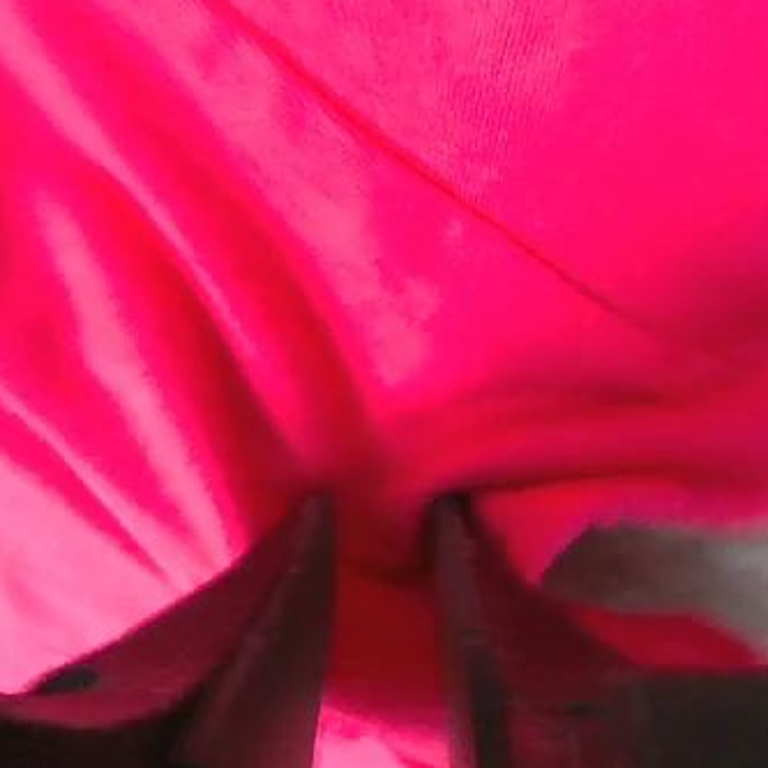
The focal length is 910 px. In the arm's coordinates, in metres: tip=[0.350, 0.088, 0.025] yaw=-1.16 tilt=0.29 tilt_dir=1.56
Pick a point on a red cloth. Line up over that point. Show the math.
Red cloth: pixel (128, 199)
Spot straight below the gripper: (385, 507)
Offset right in the image ≈ -0.039 m
Offset up in the image ≈ 0.048 m
Image right, in the arm's axes = (cos(yaw), sin(yaw)) = (cos(-1.16), sin(-1.16)) = (0.399, -0.917)
Image up, in the arm's axes = (-sin(yaw), cos(yaw)) = (0.917, 0.399)
Move = offset right × image right + offset up × image up = -0.039 × (0.399, -0.917) + 0.048 × (0.917, 0.399) = (0.028, 0.055) m
Target = tip + move = (0.350, 0.088) + (0.028, 0.055) = (0.378, 0.143) m
Distance to move = √(0.028² + 0.055²) = 0.062 m
Lined up before the move (within 0.02 m)? 0.062 ≥ 0.02, so no
